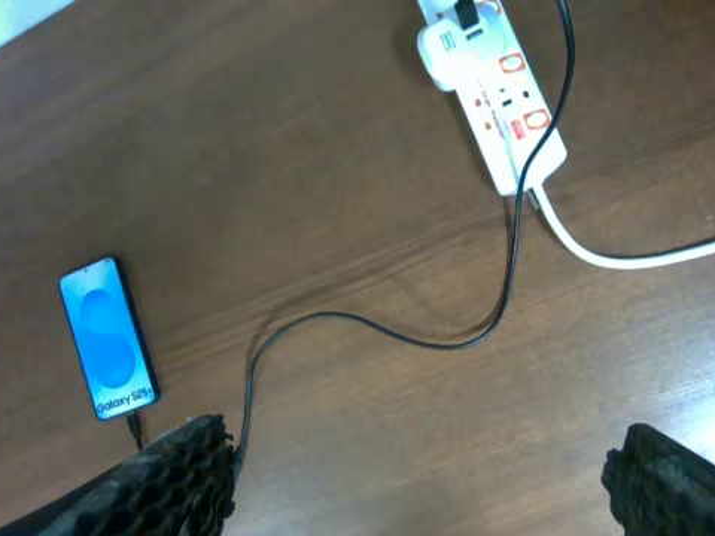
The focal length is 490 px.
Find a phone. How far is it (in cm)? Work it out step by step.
Position in the image: (102, 319)
Edge pixels: (85, 267), (130, 412)
Apparent size = √((130 - 85)² + (412 - 267)²) = 152 px
Real size ≈ 15.7 cm
Depth = focal length × real size / apparent size = 490 × 15.7 / 152 = 50.6 cm
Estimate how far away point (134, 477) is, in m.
0.067
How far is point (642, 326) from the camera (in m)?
0.412
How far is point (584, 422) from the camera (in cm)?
41.6
